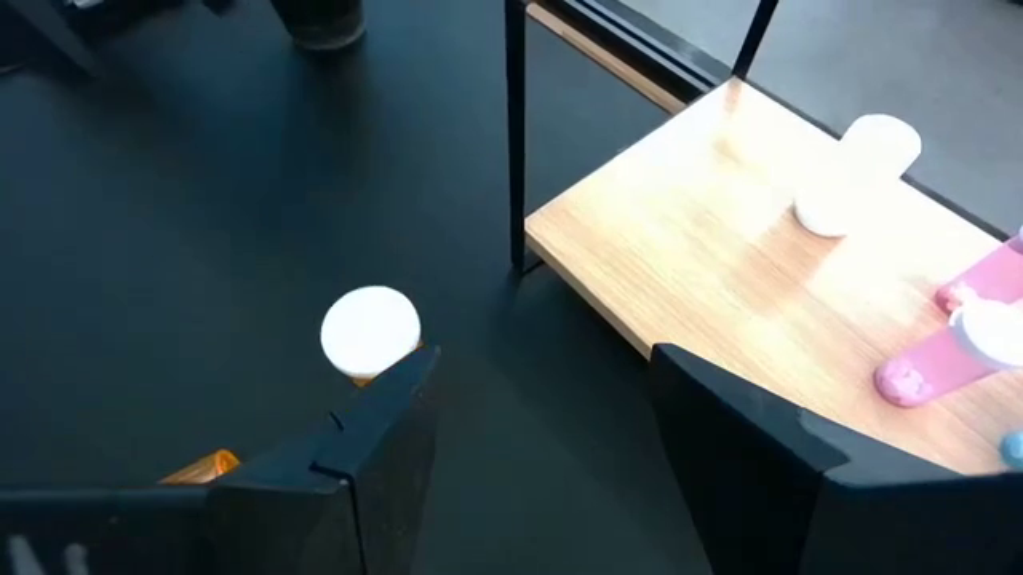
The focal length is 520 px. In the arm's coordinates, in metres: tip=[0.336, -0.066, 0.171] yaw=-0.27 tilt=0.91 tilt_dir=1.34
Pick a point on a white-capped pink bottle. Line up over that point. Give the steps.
White-capped pink bottle: pixel (971, 350)
Going straight down, the gripper lands at: (549, 505)
Offset right in the image ≈ 0.158 m
Offset up in the image ≈ 0.040 m
Image right, in the arm's axes = (cos(yaw), sin(yaw)) = (cos(-0.27), sin(-0.27)) = (0.964, -0.267)
Image up, in the arm's axes = (-sin(yaw), cos(yaw)) = (0.267, 0.964)
Move = offset right × image right + offset up × image up = 0.158 × (0.964, -0.267) + 0.040 × (0.267, 0.964) = (0.163, -0.004) m
Target = tip + move = (0.336, -0.066) + (0.163, -0.004) = (0.499, -0.070) m
Distance to move = √(0.163² + (-0.004)²) = 0.163 m
Lined up already (within 0.02 m)? 0.163 ≥ 0.02, so no
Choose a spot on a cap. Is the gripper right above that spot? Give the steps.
Cap: pixel (371, 320)
Going straight down, the gripper lands at: (549, 505)
Offset right in the image ≈ -0.081 m
Offset up in the image ≈ 0.071 m
Image right, in the arm's axes = (cos(yaw), sin(yaw)) = (cos(-0.27), sin(-0.27)) = (0.964, -0.267)
Image up, in the arm's axes = (-sin(yaw), cos(yaw)) = (0.267, 0.964)
Move = offset right × image right + offset up × image up = -0.081 × (0.964, -0.267) + 0.071 × (0.267, 0.964) = (-0.059, 0.090) m
Target = tip + move = (0.336, -0.066) + (-0.059, 0.090) = (0.277, 0.024) m
Distance to move = √((-0.059)² + 0.090²) = 0.108 m
Lined up (within 0.02 m)? 0.108 ≥ 0.02, so no
